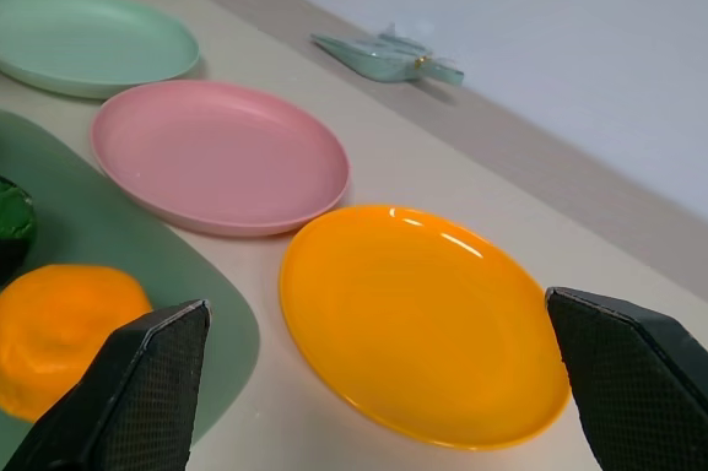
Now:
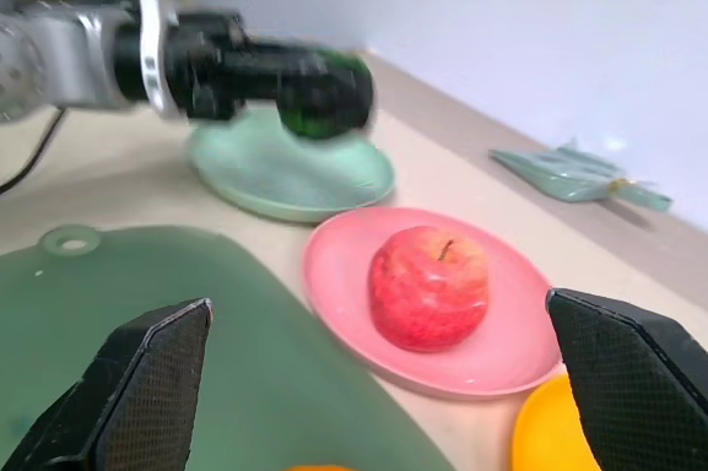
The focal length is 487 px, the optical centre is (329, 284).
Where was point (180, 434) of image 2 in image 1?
on the gripper
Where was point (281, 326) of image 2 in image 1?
[71, 191]
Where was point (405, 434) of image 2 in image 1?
[193, 270]
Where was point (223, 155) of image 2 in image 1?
[7, 33]
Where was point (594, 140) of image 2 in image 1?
[405, 22]
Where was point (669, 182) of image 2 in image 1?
[467, 60]
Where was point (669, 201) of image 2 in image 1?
[462, 74]
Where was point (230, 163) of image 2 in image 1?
[15, 42]
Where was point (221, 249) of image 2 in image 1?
[4, 125]
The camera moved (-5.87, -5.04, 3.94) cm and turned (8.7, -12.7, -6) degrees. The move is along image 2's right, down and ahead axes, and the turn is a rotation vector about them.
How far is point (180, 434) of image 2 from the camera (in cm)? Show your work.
Same point in image 1: it moves with the camera, so can't triangulate
Depth by eye ≈ 8.3 cm
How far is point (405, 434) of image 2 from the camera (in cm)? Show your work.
Same point in image 1: (193, 270)
Lens distortion: small
With the camera's turn undone = (193, 270) rotated by (-8.7, 12.7, 6) degrees = (302, 335)
Parallax in x = 302 − 405 = -103 px
Pixels from centre = 302 − 329 = -27 px
Depth = (focal length × move right − pixels from centre × move ahead) / parallax = (487 × (-5.87) − (-27) × 3.94) / (-103) = (-2858.69 − (-106.38)) / (-103) = -2752.31 / (-103) = 26.7 cm
